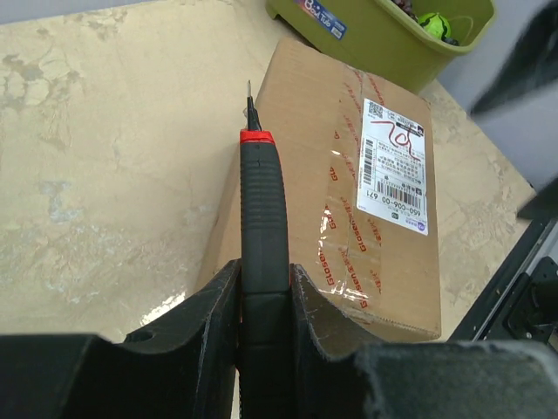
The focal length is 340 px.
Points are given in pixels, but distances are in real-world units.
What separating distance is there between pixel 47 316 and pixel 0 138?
8.47 inches

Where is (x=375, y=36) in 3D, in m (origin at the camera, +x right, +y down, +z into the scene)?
(0.143, -0.276, 0.530)

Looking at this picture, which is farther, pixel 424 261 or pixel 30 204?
pixel 30 204

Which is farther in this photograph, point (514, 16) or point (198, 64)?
point (514, 16)

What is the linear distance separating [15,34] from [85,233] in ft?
0.978

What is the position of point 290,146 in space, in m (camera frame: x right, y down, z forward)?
(0.005, -0.055, 0.283)

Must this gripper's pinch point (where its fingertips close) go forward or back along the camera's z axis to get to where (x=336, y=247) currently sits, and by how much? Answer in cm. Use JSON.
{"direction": "forward", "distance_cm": 10.8}

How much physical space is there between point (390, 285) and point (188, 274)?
0.778 feet

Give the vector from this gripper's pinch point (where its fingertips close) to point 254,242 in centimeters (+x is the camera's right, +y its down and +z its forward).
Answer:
(-0.2, -1.4, -3.3)

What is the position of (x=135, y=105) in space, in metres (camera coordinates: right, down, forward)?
(-0.205, -0.147, 0.463)

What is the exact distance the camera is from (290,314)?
0.362ft

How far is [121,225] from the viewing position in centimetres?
39.3

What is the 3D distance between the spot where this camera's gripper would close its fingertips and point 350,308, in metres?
0.116

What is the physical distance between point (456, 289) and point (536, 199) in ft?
1.040

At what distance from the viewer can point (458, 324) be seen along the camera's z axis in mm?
504

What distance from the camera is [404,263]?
0.275 m

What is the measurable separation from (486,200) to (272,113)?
53.6 centimetres

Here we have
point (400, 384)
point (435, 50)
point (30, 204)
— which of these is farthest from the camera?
point (435, 50)

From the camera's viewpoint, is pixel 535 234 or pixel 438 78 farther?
pixel 438 78

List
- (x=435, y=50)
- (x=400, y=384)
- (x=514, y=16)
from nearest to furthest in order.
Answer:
1. (x=400, y=384)
2. (x=435, y=50)
3. (x=514, y=16)

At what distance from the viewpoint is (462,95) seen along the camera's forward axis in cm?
78.1

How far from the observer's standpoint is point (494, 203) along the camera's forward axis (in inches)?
25.58

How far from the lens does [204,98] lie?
1.671ft

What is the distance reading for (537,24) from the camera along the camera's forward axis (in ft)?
0.695

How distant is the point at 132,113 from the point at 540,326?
2.277ft

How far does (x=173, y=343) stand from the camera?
0.211 ft

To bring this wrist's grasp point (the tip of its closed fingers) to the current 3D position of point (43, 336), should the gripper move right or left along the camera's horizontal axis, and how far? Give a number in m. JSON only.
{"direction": "left", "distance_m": 0.016}
